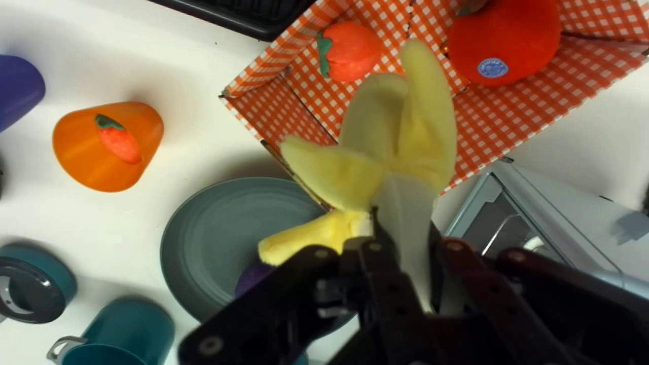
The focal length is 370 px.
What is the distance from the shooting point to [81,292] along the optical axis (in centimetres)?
50.7

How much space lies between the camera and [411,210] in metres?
0.14

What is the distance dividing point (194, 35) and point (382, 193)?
0.29 meters

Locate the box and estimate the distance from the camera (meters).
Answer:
(507, 119), 0.301 meters

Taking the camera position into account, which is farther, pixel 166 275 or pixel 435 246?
pixel 166 275

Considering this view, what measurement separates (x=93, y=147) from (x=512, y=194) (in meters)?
0.39

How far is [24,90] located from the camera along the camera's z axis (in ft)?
1.14

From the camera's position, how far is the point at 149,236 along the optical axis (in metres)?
0.46

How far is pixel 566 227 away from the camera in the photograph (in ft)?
0.93

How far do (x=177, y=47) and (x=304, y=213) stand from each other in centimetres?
21.8

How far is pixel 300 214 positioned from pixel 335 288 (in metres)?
0.32

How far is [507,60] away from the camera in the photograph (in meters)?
0.28

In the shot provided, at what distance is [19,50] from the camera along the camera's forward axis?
14.34 inches

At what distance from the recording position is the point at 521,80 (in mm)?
311

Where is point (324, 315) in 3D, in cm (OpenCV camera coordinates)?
(-0.1, 4.3, 12.2)

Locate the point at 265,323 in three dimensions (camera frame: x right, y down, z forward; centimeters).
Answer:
(-1.5, 3.4, 9.1)

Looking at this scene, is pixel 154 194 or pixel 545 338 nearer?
pixel 545 338

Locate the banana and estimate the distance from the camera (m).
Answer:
[402,157], 0.156 m

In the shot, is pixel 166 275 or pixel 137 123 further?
pixel 166 275
